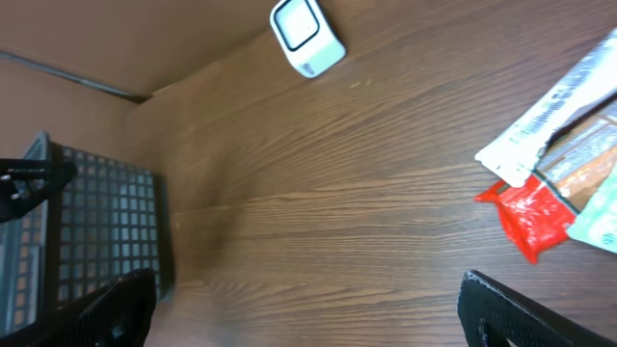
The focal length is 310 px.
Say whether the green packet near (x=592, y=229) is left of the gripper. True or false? False.
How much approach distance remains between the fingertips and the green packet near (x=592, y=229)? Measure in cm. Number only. 18.9
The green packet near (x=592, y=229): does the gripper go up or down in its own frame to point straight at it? down
